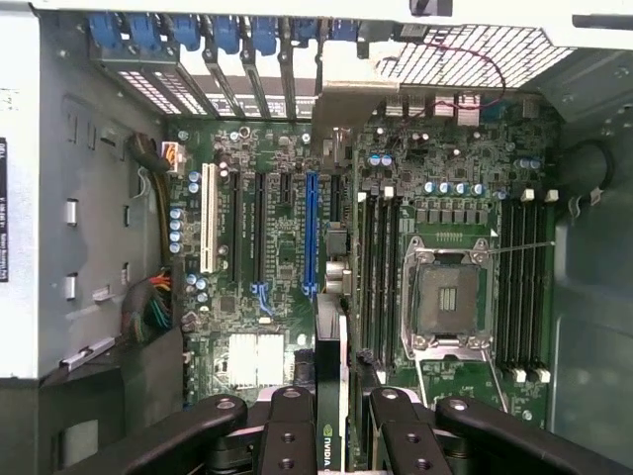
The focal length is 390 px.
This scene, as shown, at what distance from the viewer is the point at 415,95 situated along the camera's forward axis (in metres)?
0.30

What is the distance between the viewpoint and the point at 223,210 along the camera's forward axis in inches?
12.51

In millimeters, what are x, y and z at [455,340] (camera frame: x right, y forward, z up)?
(116, 322, -82)

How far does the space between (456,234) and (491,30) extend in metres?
0.17

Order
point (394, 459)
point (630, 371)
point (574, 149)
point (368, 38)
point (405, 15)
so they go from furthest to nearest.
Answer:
point (574, 149)
point (630, 371)
point (368, 38)
point (405, 15)
point (394, 459)

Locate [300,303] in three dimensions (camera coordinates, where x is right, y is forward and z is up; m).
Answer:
(-0.013, 0.322, -0.050)

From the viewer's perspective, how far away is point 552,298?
0.33 metres

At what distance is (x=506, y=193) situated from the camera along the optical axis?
323 mm

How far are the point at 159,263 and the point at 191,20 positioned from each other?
0.19 metres

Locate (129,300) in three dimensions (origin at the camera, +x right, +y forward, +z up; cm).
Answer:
(-12.2, 25.4, -3.8)

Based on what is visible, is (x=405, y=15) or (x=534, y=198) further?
(x=534, y=198)

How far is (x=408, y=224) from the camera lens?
12.71 inches

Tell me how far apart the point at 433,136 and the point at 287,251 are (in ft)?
0.51

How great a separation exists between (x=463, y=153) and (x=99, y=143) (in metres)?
0.27

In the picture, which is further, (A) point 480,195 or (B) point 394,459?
(A) point 480,195

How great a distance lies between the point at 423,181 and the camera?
322mm

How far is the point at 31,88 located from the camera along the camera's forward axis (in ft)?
0.56

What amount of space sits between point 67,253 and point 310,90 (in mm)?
170

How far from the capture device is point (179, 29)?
194 mm

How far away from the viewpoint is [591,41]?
0.19 metres

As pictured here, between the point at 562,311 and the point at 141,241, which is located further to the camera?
the point at 562,311

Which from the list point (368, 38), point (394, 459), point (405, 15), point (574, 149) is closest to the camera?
point (394, 459)

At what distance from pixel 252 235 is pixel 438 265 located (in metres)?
0.15
